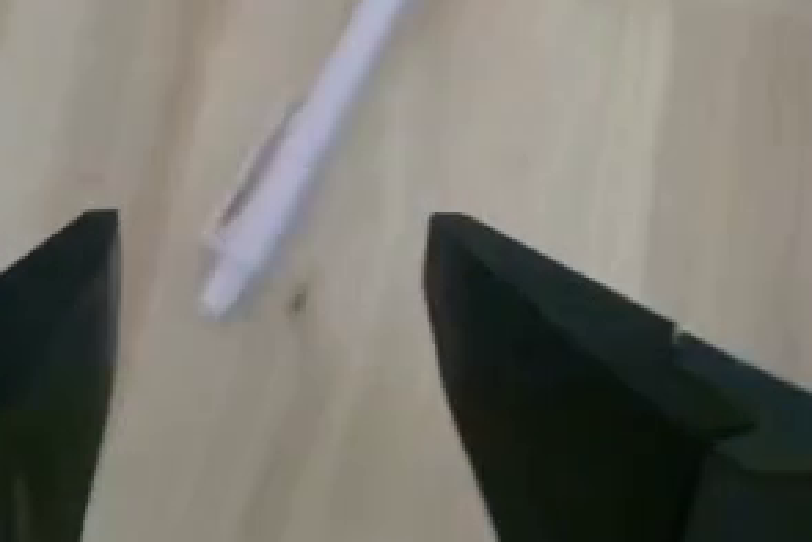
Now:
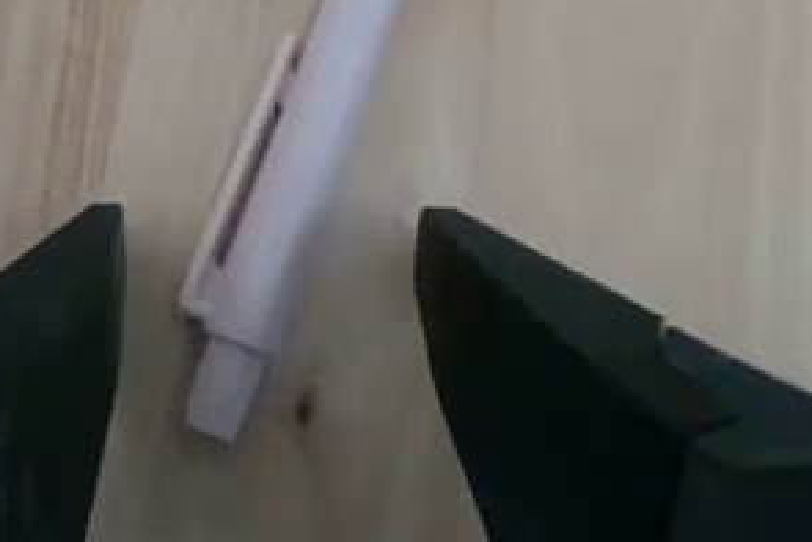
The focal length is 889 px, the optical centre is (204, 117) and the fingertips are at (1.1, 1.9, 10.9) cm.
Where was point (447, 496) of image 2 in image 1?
[396, 368]
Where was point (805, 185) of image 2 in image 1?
[624, 198]
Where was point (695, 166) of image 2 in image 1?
[555, 179]
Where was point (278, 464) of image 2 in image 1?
[275, 338]
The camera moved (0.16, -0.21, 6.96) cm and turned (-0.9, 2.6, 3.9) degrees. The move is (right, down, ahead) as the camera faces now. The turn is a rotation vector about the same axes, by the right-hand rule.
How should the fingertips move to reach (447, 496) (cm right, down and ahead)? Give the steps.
Same point in image 1: (396, 368)
Lens distortion: small
Without the rotation = (396, 368) rotated by (0.9, -2.6, -3.9) degrees = (369, 339)
Shift in y = 339 - 496 = -157 px
Pixels from centre = 339 - 117 = 222 px
Depth = (focal length * move down - pixels from centre * move ahead) / shift = (889 * (-0.21) - 222 * 6.96) / (-157) = (-186.69 - 1545.12) / (-157) = -1731.81 / (-157) = 11.0 cm
Right of the camera = (x - centre x) * depth / focal length = (447 - 204) * 11.0 / 889 = 3.0 cm
Down from the camera = (y - centre y) * depth / focal length = (496 - 117) * 11.0 / 889 = 4.7 cm
Offset = (right, down, depth) - fingertips = (3.0, 4.7, 11.0) - (1.1, 1.9, 10.9) = (1.9, 2.8, 0.1) cm
Between the fingers? no
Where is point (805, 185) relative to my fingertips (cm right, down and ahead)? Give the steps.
Same point in image 1: (624, 198)
Lens distortion: small
Without the rotation = (624, 198) rotated by (0.9, -2.6, -3.9) degrees = (579, 156)
Shift in x = 579 - 805 = -226 px
Pixels from centre = 579 - 204 = 375 px
Depth = (focal length * move right - pixels from centre * move ahead) / shift = (889 * 0.16 - 375 * 6.96) / (-226) = (142.24 - 2610) / (-226) = -2467.76 / (-226) = 10.9 cm
Right of the camera = (x - centre x) * depth / focal length = (805 - 204) * 10.9 / 889 = 7.4 cm
Down from the camera = (y - centre y) * depth / focal length = (185 - 117) * 10.9 / 889 = 0.8 cm
Offset = (right, down, depth) - fingertips = (7.4, 0.8, 10.9) - (1.1, 1.9, 10.9) = (6.3, -1.1, 0.0) cm
Between the fingers? no
